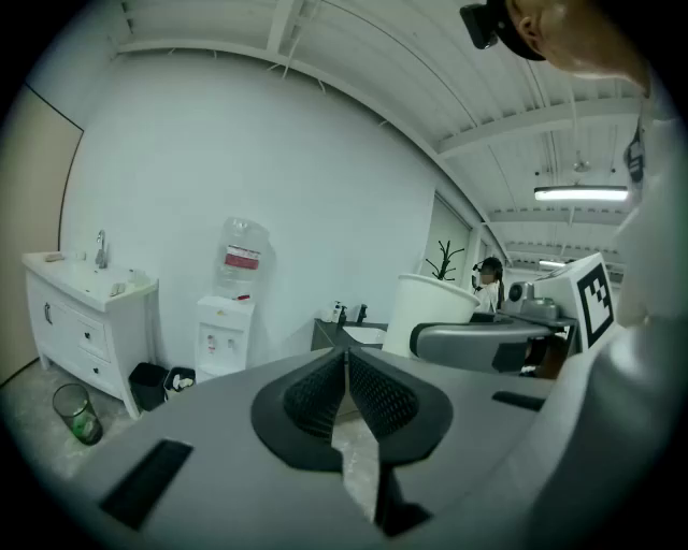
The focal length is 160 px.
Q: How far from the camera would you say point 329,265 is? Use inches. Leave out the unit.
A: 49.1
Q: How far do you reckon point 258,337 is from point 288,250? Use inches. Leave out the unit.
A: 26.3
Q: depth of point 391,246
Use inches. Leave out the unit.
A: 59.9
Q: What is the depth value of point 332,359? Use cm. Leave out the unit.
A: 9.4
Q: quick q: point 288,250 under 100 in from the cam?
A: Yep
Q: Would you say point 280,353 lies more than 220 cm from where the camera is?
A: Nope
